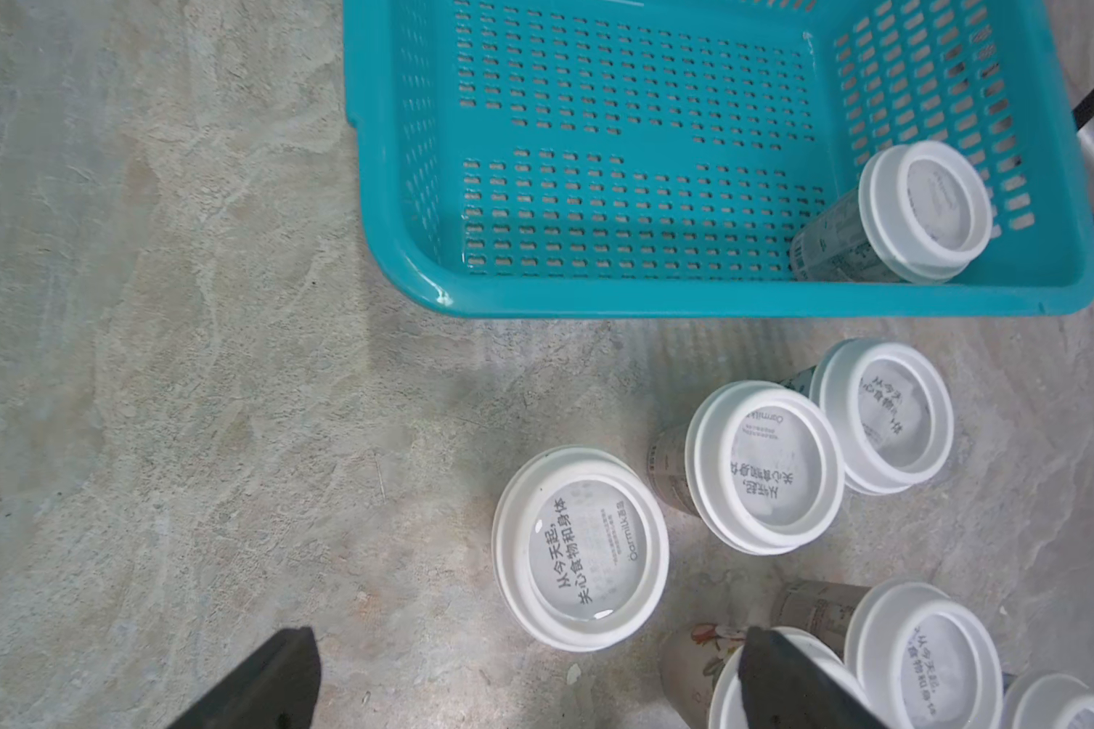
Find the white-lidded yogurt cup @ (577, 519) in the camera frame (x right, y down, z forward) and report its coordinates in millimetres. (17, 54, 186)
